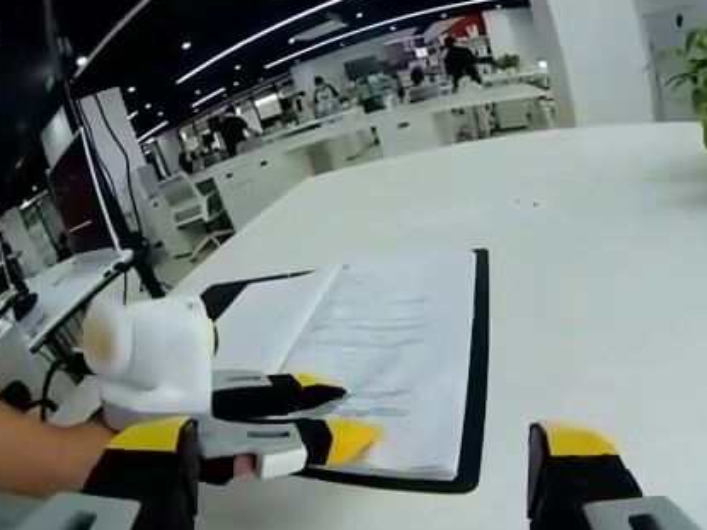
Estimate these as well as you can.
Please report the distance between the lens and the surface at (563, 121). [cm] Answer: 243.2 cm.
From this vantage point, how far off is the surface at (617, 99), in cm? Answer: 194.3 cm.
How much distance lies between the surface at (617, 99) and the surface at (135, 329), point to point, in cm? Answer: 302.9 cm.
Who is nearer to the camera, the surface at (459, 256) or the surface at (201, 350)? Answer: The surface at (201, 350).
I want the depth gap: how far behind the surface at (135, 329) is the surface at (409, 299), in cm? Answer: 24.1 cm.
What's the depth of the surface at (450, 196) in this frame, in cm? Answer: 65.5 cm.
